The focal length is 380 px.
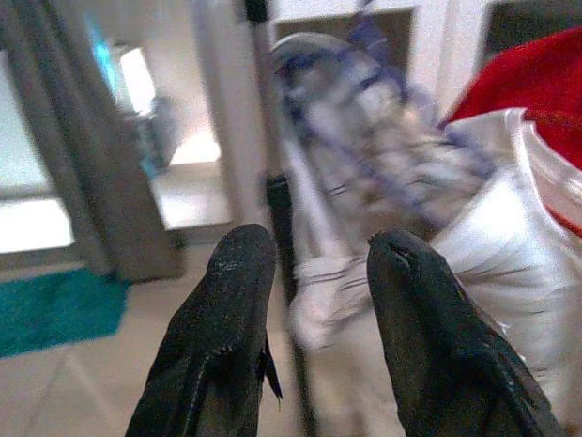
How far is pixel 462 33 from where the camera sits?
2.279 feet

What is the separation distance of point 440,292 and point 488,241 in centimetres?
15.2

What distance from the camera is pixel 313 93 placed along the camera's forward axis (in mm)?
330

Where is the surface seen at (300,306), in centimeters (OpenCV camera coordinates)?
(0.9, 8.1, 35.2)

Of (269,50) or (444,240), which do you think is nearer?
(444,240)

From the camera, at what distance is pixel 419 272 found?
0.245 feet

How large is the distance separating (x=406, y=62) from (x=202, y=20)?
18.17 inches

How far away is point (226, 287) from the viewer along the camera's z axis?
0.072 meters

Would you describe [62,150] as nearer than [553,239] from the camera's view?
No

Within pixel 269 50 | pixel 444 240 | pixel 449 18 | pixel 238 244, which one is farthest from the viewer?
pixel 449 18

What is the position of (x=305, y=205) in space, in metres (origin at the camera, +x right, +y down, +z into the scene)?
(0.013, -0.012, 0.342)

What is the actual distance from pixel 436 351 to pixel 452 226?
0.153 m

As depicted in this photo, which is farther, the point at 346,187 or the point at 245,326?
the point at 346,187

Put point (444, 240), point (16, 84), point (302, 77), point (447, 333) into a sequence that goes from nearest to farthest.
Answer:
point (447, 333) → point (444, 240) → point (302, 77) → point (16, 84)

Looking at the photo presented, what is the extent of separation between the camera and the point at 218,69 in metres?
0.886

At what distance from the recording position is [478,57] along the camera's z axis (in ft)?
2.375

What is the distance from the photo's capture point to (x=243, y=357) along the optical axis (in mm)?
64

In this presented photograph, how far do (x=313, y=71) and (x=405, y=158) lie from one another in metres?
0.114

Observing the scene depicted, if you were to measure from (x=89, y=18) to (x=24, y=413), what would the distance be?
966 mm

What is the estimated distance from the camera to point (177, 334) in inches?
2.58

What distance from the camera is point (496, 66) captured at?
1.285 feet

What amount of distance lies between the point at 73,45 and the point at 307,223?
0.794 metres

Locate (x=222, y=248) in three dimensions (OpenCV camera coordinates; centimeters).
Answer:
(-1.5, 0.7, 8.6)
